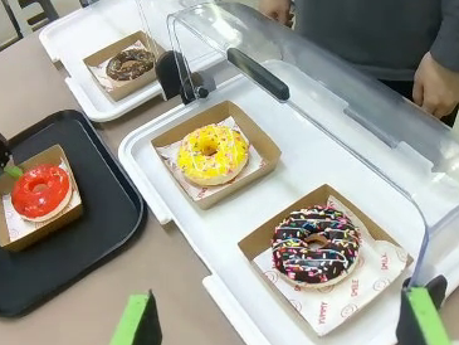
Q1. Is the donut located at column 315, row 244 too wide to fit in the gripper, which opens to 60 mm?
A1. yes

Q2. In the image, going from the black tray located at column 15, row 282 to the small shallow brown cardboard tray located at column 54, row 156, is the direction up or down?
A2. up

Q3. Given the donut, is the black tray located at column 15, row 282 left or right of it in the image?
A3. left

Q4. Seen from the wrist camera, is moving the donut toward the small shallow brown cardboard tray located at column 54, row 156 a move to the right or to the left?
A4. left

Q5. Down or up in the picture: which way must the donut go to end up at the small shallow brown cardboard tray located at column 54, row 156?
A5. up

